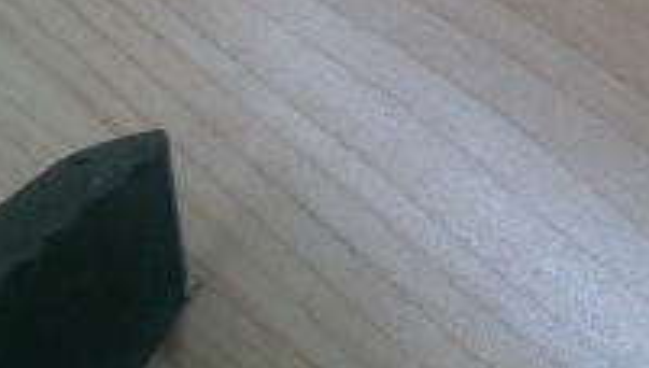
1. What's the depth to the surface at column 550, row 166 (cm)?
~10.0 cm.
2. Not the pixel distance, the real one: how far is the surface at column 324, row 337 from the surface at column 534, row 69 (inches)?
~2.0 in.
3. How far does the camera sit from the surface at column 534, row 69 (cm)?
~10.6 cm.
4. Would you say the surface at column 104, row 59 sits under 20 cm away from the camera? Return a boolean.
True
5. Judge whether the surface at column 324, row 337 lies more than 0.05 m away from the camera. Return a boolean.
True
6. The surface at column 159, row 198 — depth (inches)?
~3.3 in.
